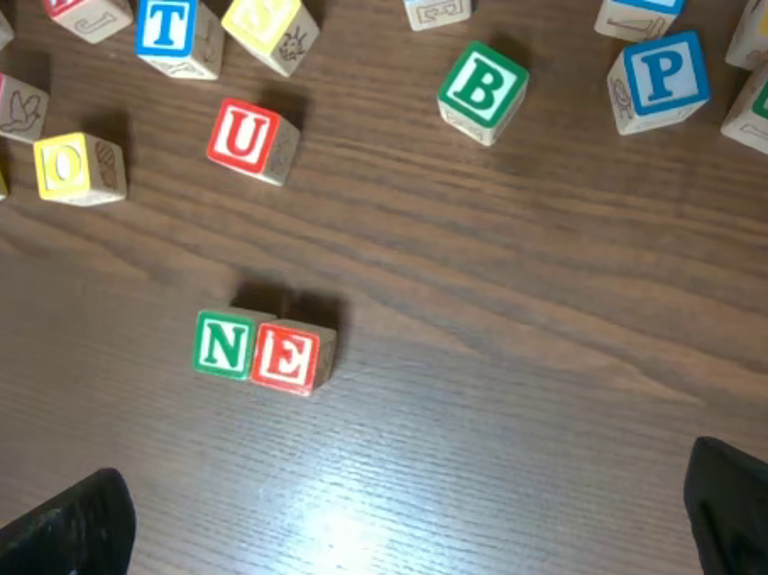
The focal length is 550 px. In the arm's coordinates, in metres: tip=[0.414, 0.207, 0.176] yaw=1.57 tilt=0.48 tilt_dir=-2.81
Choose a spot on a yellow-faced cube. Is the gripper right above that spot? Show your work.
Yellow-faced cube: pixel (80, 159)
Where the gripper would land: (455, 381)
Offset right in the picture ≈ -0.184 m
Offset up in the picture ≈ 0.110 m
Picture right, in the arm's axes = (cos(yaw), sin(yaw)) = (cos(1.57), sin(1.57)) = (0.001, 1.000)
Picture up, in the arm's axes = (-sin(yaw), cos(yaw)) = (-1.000, 0.001)
Move = offset right · picture right + offset up · picture up = -0.184 · (0.001, 1.000) + 0.110 · (-1.000, 0.001) = (-0.110, -0.184) m
Goal = tip + move = (0.414, 0.207) + (-0.110, -0.184) = (0.304, 0.023) m
Distance to move = √((-0.110)² + (-0.184)²) = 0.214 m
Lined up (within 0.02 m)? 0.214 ≥ 0.02, so no
